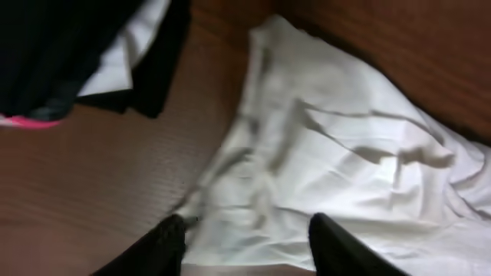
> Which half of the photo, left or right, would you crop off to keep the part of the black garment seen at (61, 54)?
Right.
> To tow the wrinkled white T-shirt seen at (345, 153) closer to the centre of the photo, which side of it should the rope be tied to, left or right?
Left.
